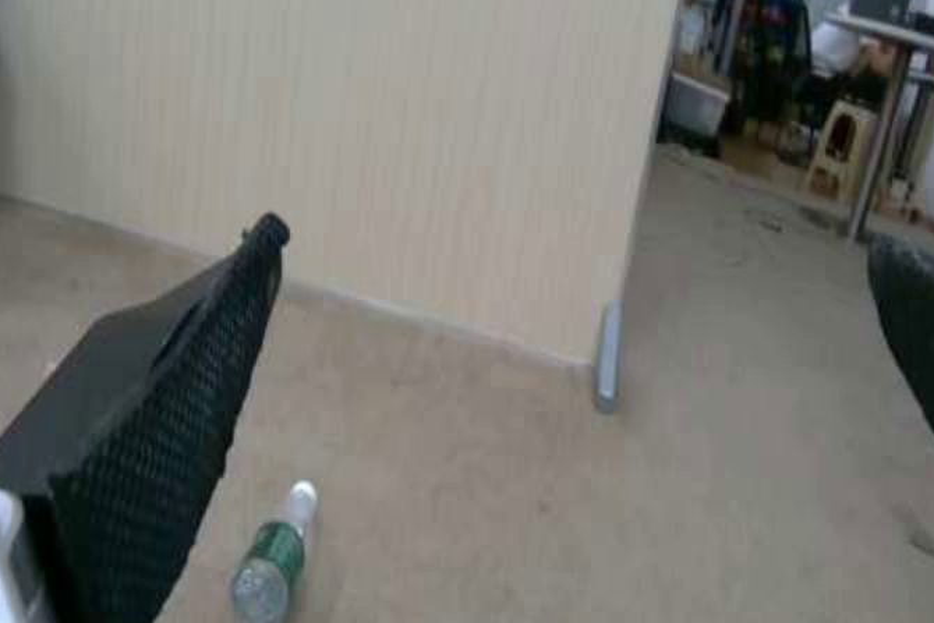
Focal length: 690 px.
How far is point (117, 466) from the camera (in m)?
0.08
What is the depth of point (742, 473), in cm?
116.3
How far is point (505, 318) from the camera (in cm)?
131.1
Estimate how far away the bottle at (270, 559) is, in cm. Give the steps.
Physical span ~ 5.4 cm
Edge pixels: (248, 552), (301, 569)
Span in pixels = sqrt((301 - 248)**2 + (569 - 552)**2) = 56 px
Depth = focal length * physical span / span in pixels = 690 * 5.4 / 56 = 66.5 cm
